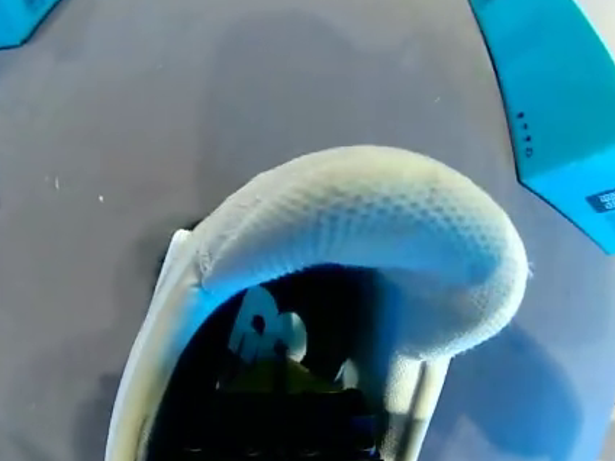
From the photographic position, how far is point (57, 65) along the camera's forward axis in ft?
0.389

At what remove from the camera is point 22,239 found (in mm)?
102

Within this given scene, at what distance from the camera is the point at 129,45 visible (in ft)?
0.447

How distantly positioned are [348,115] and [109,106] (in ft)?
0.446

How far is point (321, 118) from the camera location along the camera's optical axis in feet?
0.545

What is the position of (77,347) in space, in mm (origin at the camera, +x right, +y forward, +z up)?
(-105, 104, -53)

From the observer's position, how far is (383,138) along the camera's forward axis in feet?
0.585

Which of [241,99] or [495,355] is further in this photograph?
[495,355]

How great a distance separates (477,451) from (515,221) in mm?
191

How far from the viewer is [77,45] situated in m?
0.125

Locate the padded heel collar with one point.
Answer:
(376,222)

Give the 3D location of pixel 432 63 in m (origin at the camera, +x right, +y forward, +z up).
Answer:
(0.109, 0.216, 0.142)

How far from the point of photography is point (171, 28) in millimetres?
147

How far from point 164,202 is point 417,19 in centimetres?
27.3

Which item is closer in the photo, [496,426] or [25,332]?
[25,332]

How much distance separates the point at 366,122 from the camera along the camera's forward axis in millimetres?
176

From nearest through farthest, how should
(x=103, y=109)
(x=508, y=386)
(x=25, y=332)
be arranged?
(x=25, y=332) → (x=103, y=109) → (x=508, y=386)

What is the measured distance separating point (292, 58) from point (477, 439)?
30.3cm
